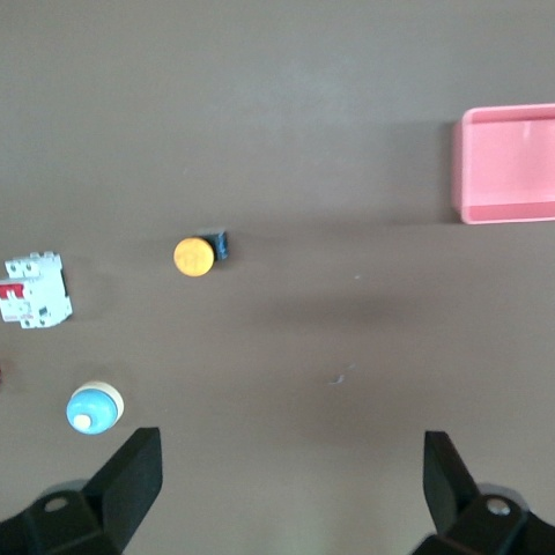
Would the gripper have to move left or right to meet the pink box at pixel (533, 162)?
right

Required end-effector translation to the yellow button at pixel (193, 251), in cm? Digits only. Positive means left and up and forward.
(11.8, 5.4, 28.9)

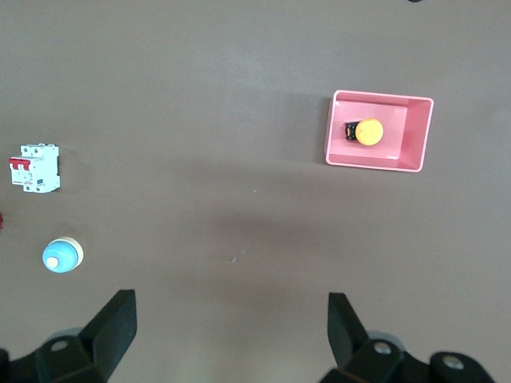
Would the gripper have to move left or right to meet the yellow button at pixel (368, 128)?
right

